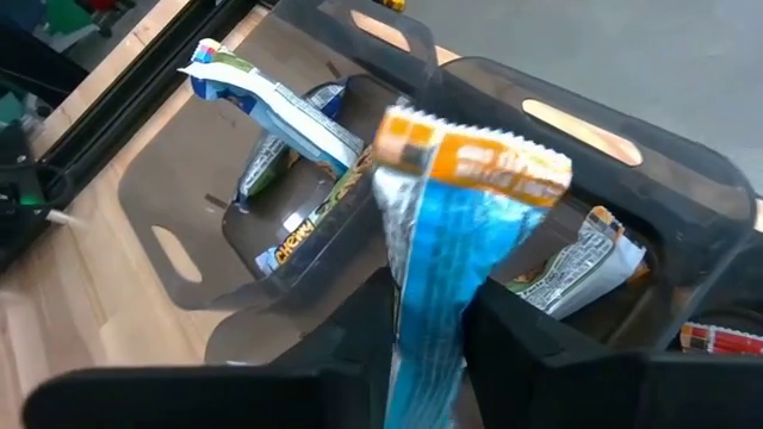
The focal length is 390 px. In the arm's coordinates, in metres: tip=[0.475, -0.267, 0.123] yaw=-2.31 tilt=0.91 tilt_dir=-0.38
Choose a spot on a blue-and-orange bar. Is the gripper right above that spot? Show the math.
Blue-and-orange bar: at (447, 256)
Where the gripper would land: (425, 281)
Gap right in the picture: about 0.014 m
Gap up in the picture: about -0.003 m
Picture right, in the arm's axes = (cos(yaw), sin(yaw)) = (cos(-2.31), sin(-2.31)) = (-0.674, -0.739)
Picture up, in the arm's axes = (-sin(yaw), cos(yaw)) = (0.739, -0.674)
Move = gap right * picture right + gap up * picture up = 0.014 * (-0.674, -0.739) + (-0.003) * (0.739, -0.674) = (-0.012, -0.008) m
New position = tip + move = (0.475, -0.267) + (-0.012, -0.008) = (0.463, -0.275) m
Distance to move = sqrt((-0.012)^2 + (-0.008)^2) = 0.014 m
Lined up (within 0.02 m)? 0.014 < 0.02, so yes
